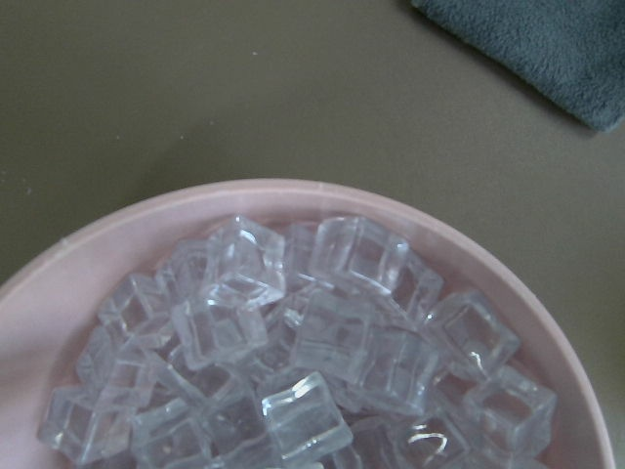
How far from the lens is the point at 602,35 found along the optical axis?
22.3cm

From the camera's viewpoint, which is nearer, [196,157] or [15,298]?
[15,298]

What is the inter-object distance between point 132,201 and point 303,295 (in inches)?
4.01

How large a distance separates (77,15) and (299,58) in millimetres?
106

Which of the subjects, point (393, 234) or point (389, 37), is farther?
point (389, 37)

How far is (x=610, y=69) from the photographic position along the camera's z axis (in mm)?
221

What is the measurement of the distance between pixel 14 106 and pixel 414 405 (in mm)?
220

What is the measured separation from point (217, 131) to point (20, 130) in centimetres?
9.0

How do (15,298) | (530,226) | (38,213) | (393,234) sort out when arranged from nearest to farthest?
(15,298), (393,234), (38,213), (530,226)

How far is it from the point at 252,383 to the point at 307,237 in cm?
6.1

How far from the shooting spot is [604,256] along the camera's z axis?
237mm

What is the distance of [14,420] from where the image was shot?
0.153 metres

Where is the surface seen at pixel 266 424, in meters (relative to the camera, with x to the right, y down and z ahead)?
(-0.018, 0.072, 0.170)

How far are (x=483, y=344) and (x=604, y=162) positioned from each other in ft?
0.469

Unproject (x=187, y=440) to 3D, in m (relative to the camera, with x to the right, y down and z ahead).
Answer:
(-0.049, 0.080, 0.175)

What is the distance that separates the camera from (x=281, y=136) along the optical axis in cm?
22.1

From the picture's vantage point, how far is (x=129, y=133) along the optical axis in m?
0.215

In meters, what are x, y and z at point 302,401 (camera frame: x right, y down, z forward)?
(-0.004, 0.063, 0.170)

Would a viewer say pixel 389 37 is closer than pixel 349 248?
No

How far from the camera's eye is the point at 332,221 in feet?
0.503

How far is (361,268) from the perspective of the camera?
0.524 feet

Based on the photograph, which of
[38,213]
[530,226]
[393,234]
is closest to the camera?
[393,234]

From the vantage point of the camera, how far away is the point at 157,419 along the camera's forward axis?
17.5cm
